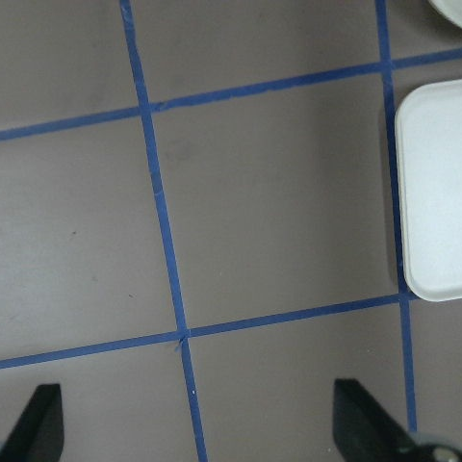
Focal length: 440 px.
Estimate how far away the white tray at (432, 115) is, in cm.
45.4
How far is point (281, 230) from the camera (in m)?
0.463
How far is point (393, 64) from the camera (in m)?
0.434
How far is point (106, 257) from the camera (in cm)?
46.7
